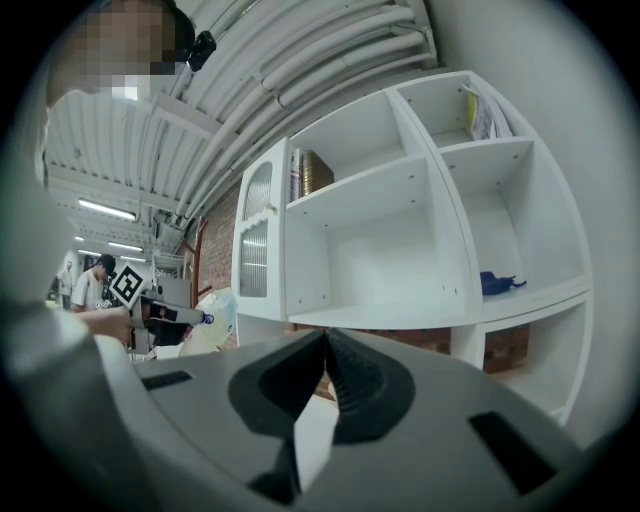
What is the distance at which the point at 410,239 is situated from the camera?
0.449m

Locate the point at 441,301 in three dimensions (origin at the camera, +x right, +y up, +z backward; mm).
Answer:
(341, -136, -362)

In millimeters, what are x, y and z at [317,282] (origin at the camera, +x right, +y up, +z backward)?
(-22, -97, -514)

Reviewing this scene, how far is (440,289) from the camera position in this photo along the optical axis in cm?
37.6

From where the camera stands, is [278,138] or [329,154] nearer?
[329,154]

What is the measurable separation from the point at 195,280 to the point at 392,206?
919 mm

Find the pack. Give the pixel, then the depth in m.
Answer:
(212, 321), 0.253 m

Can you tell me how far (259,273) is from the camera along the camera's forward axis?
443 millimetres

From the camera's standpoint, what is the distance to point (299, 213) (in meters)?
0.462

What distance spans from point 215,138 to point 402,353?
1.642 m

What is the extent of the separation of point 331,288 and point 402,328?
0.365 meters

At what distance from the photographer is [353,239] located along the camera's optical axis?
0.558 meters

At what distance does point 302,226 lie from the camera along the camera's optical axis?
0.488 metres

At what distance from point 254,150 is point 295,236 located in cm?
122.6

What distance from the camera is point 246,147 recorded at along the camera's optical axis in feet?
3.941

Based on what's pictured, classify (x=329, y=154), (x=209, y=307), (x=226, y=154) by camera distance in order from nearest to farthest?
1. (x=209, y=307)
2. (x=329, y=154)
3. (x=226, y=154)

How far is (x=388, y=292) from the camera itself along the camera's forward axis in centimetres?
46.3

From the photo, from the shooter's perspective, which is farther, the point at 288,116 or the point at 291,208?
the point at 288,116
